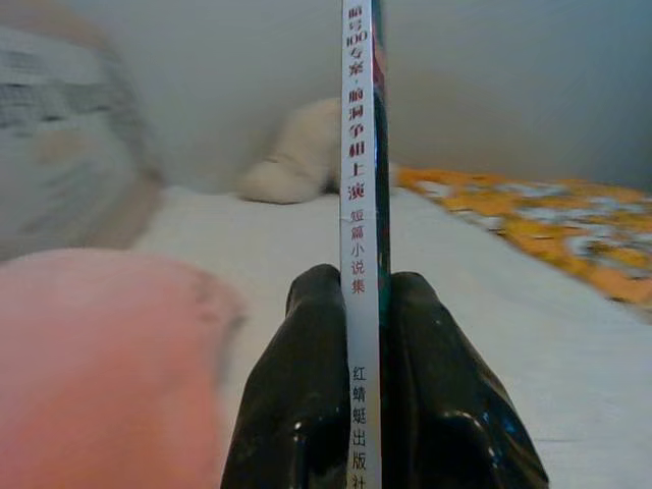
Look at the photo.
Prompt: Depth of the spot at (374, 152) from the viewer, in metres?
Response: 0.085

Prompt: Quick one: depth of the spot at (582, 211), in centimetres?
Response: 113.2

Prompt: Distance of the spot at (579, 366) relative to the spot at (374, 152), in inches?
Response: 20.6

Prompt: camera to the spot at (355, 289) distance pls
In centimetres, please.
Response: 7.9

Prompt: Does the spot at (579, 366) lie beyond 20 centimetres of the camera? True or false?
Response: True.

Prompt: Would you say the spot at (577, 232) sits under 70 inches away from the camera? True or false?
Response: True.

